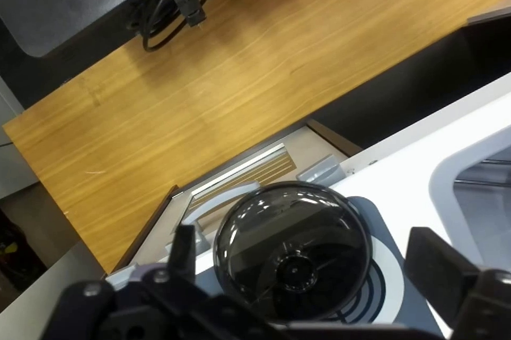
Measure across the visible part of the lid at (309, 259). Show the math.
Real size ≈ 12.1 cm
Edges: (230, 210), (357, 290)
Apparent size = √((357 − 230)² + (290 − 210)²) = 150 px
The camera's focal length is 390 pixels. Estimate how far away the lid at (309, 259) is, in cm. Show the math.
Distance = focal length × real size ÷ apparent size = 390 × 12.1 ÷ 150 = 31.5 cm
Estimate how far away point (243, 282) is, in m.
0.310
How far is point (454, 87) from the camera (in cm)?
67.3
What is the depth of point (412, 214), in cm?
29.6
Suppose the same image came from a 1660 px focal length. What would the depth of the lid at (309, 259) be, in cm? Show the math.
Distance = focal length × real size ÷ apparent size = 1660 × 12.1 ÷ 150 = 133.9 cm
